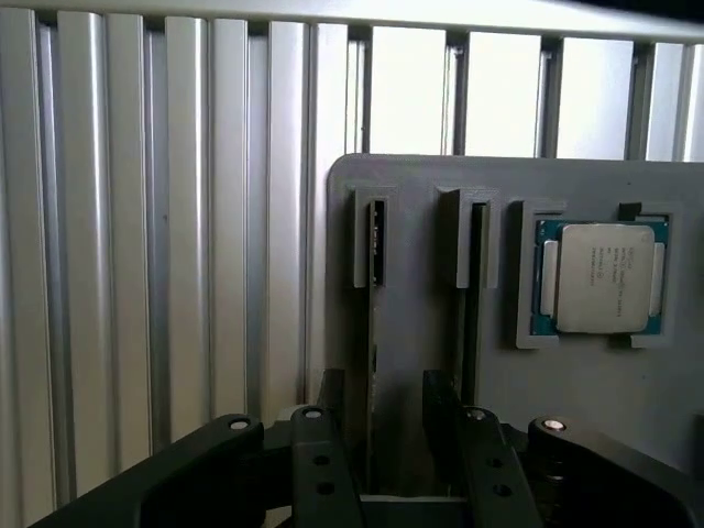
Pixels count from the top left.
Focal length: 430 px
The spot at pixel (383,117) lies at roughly 7.0in from the camera.
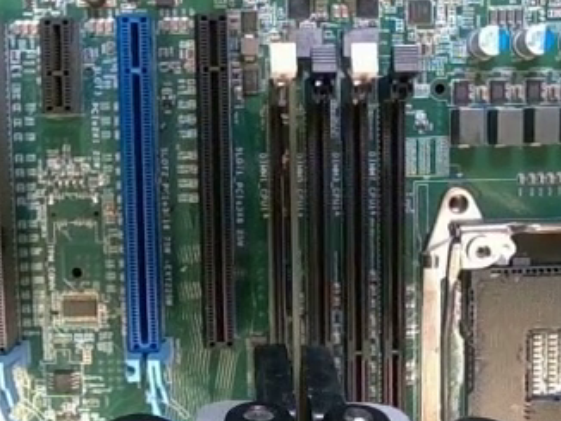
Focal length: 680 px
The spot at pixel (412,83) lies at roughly 7.1in from the camera.
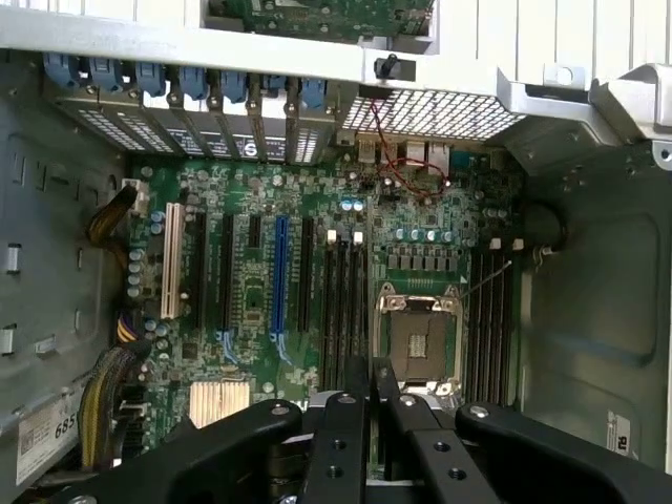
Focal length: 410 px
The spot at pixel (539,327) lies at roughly 13.4in from the camera.
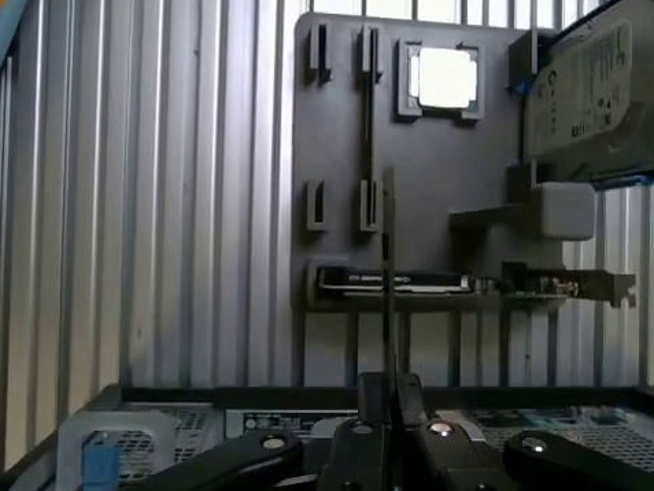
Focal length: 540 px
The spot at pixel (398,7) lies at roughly 15.9in from the camera.
